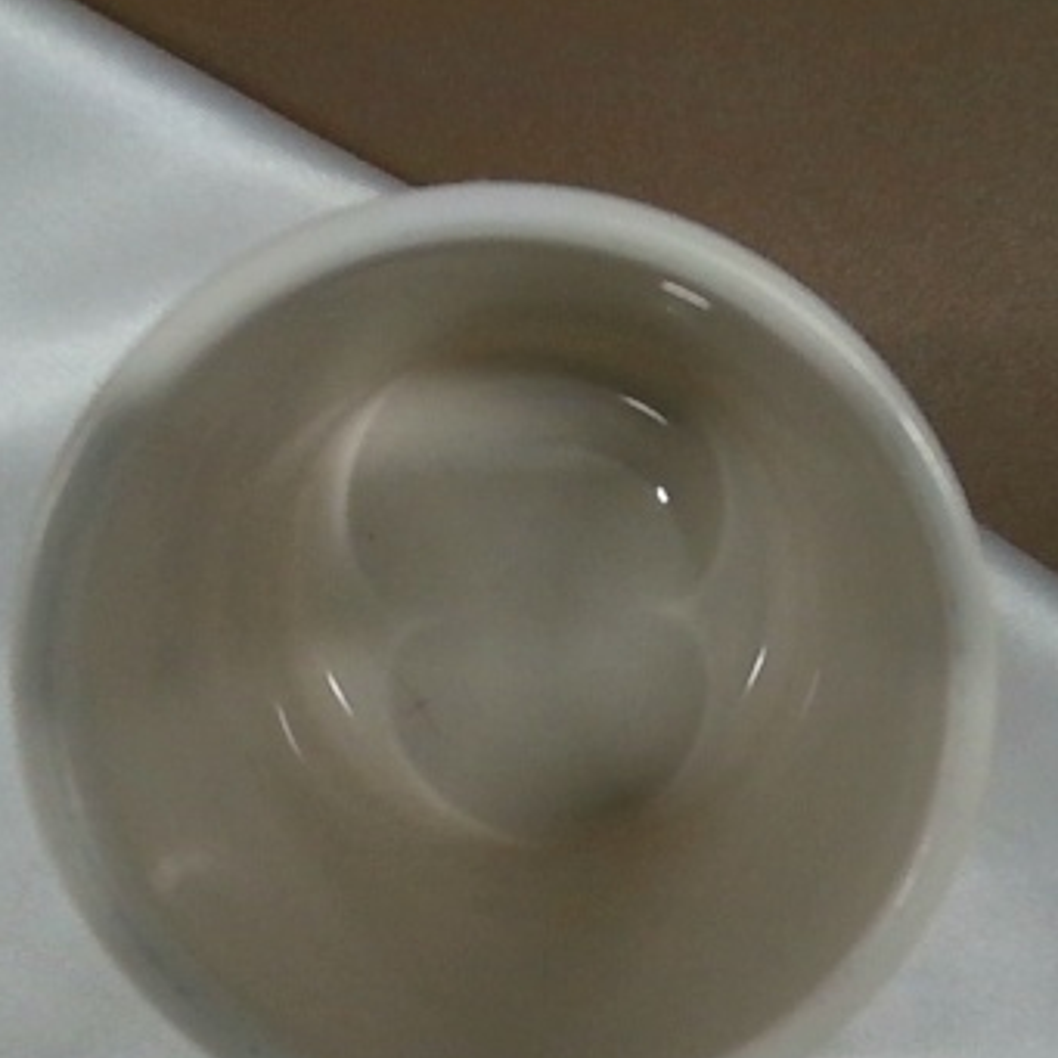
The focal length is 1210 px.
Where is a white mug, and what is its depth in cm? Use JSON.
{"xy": [510, 637], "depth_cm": 18.8}
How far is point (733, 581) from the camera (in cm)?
18.4
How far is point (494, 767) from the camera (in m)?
0.19
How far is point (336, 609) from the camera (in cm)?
18.4
